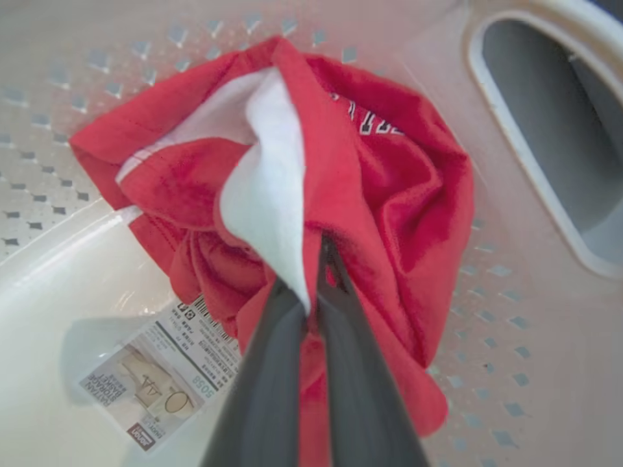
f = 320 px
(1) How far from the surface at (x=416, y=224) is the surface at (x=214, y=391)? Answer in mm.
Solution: Estimated: 161 mm.
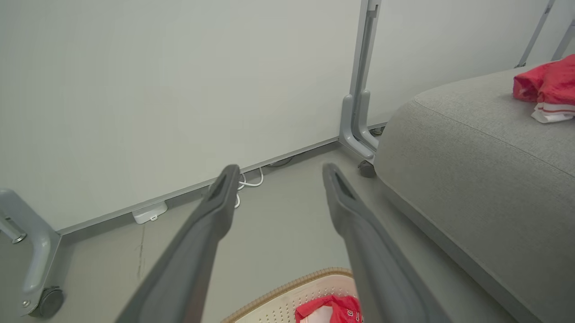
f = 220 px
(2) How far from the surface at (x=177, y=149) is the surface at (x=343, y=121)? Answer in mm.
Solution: Estimated: 563 mm.
